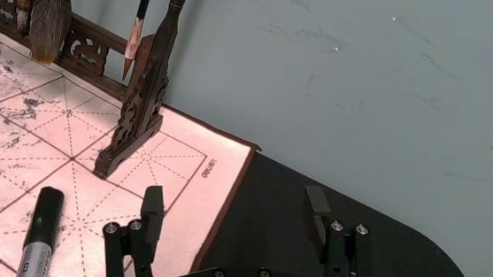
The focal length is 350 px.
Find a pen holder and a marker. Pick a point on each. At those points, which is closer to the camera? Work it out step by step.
Pen holder: at (88, 42), depth ~ 34.2 cm
Marker: at (43, 228), depth ~ 23.4 cm
Comparison: 23.4 < 34.2
Closer: marker
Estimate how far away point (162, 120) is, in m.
0.40
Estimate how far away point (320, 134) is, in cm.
40.9
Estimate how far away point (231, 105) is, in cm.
42.9
